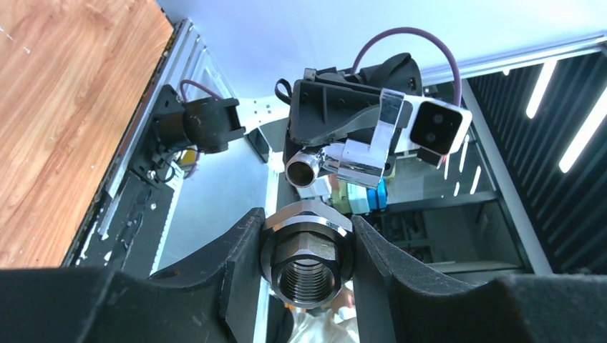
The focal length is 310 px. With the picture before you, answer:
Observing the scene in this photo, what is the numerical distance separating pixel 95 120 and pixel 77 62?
0.256 feet

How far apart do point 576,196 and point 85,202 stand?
3731 mm

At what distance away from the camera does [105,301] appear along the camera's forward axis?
3.2 cm

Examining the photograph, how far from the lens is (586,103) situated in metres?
2.59

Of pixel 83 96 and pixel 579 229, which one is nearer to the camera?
pixel 83 96

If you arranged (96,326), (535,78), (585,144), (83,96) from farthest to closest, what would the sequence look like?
1. (535,78)
2. (585,144)
3. (83,96)
4. (96,326)

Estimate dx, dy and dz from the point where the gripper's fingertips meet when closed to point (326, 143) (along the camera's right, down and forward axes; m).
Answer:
(0.012, -0.039, 0.053)

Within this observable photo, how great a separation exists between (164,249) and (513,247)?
4.13 meters

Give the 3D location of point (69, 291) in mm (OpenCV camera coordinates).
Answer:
(-25, 12, 32)

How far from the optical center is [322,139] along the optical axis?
0.649 ft

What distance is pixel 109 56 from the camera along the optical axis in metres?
0.46

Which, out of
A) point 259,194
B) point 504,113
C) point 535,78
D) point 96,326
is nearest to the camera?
point 96,326

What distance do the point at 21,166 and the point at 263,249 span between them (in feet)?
1.19

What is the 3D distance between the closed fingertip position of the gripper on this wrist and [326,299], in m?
0.04

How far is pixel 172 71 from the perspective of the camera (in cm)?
60.7

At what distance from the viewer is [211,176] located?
2.267 ft

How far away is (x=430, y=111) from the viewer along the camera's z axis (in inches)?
10.87

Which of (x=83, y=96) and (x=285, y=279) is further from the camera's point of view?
(x=83, y=96)

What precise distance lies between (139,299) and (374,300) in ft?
0.16

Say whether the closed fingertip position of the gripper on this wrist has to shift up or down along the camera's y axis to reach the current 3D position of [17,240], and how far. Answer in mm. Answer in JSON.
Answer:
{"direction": "down", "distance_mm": 49}

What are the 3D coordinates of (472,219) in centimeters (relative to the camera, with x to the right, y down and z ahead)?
(204.8, 56.9, 385.6)

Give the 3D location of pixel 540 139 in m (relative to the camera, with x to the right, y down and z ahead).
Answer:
(2.448, -0.370, 3.234)

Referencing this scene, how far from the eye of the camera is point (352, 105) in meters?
0.25

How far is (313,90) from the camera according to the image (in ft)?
0.80

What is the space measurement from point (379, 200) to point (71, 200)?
3672mm

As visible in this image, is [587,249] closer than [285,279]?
No

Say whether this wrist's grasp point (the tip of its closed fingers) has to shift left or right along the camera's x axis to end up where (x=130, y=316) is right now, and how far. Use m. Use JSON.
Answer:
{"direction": "left", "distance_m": 0.021}
